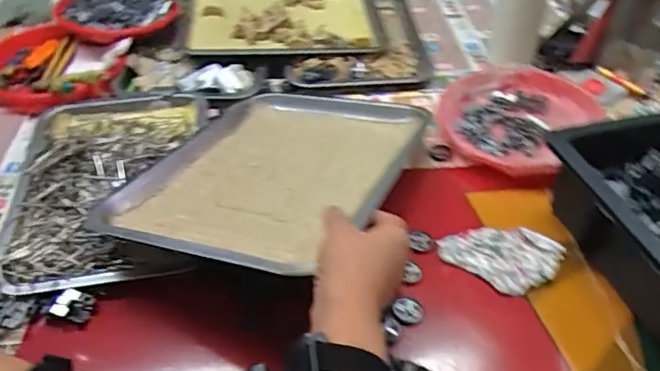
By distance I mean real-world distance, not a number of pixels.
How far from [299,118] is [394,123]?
0.130m

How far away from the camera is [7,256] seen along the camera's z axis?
559mm

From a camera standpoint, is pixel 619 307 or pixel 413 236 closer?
pixel 619 307

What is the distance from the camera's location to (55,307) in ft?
1.689

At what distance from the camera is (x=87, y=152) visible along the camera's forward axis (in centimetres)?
66.1

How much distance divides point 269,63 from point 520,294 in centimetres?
49.3

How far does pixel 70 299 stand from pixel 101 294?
2.7 centimetres

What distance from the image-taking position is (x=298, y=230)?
530 mm

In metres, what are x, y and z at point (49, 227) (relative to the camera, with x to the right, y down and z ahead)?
(-0.293, 0.044, 0.592)

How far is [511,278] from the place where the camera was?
55.1 centimetres

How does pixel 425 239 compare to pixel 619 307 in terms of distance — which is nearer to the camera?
pixel 619 307

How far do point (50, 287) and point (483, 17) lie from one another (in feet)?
2.732

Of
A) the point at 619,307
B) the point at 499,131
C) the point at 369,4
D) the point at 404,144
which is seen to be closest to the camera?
the point at 619,307

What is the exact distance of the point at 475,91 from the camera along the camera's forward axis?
0.784 meters

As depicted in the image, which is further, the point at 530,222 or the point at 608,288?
the point at 530,222

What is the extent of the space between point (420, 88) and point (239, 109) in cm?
26.0

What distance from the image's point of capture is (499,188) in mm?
663

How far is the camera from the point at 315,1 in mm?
1002

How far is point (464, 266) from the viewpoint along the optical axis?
56.8 cm

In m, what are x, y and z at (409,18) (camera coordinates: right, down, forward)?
(0.142, -0.299, 1.015)

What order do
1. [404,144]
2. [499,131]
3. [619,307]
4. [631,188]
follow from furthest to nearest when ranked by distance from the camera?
[499,131]
[404,144]
[631,188]
[619,307]

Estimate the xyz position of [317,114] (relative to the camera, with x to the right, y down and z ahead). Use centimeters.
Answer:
(-1.6, -9.5, 75.7)

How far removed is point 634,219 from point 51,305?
1.820 ft
